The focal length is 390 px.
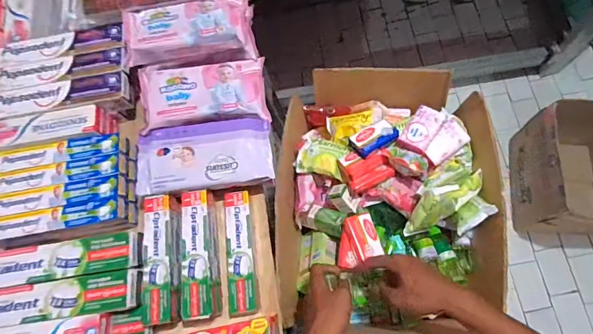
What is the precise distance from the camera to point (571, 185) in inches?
52.04

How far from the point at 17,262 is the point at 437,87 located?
26.70 inches

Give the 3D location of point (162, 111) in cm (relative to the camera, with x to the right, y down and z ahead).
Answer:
(-19.3, -8.1, 58.5)

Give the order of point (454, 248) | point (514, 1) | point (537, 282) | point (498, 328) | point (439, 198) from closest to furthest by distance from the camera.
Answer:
point (498, 328) → point (439, 198) → point (454, 248) → point (537, 282) → point (514, 1)

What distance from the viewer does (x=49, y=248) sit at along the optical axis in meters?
0.544

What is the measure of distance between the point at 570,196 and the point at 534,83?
0.462m

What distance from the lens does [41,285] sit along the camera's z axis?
526mm

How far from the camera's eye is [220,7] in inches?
23.79

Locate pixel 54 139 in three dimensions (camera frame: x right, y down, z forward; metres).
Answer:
(-0.358, -0.042, 0.611)

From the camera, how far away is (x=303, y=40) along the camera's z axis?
1.572 m

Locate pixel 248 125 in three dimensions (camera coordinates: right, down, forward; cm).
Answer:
(-6.8, -6.2, 57.9)

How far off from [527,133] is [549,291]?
1.705 feet

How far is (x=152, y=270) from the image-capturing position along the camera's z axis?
1.744 ft

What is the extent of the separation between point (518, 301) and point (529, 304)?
1.39 inches

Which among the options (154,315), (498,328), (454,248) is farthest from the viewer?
(454,248)

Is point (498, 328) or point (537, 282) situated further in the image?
point (537, 282)

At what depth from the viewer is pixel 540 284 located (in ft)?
3.945

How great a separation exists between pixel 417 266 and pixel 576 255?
41.66 inches

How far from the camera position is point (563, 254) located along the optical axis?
1209mm

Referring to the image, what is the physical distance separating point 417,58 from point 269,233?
1217mm

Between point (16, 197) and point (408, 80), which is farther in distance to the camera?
point (408, 80)

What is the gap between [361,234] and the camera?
2.026ft

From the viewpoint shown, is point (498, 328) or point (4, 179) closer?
point (498, 328)
